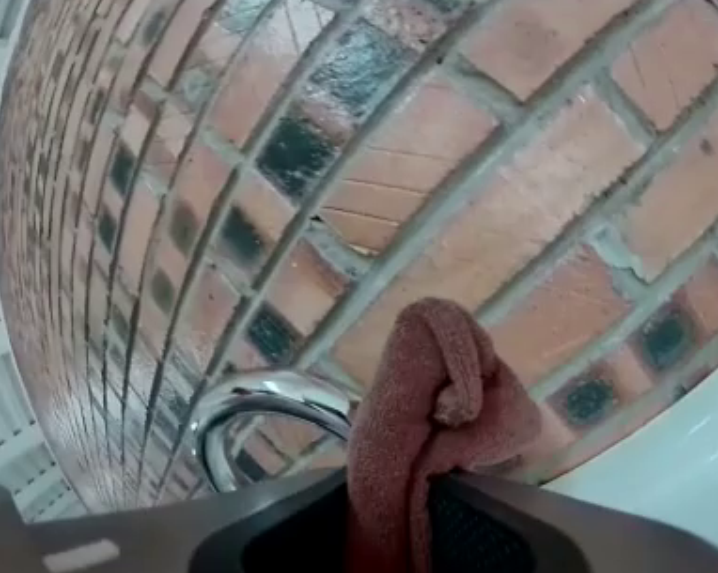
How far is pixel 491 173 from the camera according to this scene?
0.454 ft

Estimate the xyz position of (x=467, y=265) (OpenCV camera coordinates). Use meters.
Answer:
(0.060, -0.013, 0.153)

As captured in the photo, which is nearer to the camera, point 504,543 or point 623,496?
point 504,543

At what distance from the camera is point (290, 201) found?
7.37 inches

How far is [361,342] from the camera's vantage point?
190 millimetres

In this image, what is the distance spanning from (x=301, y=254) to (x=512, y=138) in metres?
0.144

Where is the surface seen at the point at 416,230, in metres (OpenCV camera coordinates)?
(0.032, -0.033, 0.160)

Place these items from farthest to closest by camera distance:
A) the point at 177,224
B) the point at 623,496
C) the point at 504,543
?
the point at 177,224 > the point at 623,496 > the point at 504,543

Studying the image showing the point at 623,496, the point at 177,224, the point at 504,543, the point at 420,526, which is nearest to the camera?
the point at 504,543

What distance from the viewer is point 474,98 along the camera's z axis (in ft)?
0.438

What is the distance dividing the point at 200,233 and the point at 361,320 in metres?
0.152

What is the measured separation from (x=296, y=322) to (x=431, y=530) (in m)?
0.161

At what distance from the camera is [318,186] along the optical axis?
0.178 metres

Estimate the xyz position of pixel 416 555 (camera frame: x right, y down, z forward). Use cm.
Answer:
(1.7, 9.3, 7.1)

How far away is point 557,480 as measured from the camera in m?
0.151

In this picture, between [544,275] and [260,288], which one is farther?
[260,288]

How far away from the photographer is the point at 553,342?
0.141m

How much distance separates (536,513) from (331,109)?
211 millimetres

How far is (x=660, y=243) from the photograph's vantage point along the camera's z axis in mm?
107

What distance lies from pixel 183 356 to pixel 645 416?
1.338 ft

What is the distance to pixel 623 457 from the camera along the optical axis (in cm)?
12.5

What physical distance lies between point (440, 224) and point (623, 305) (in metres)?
0.117

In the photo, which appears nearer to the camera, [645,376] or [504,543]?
[504,543]
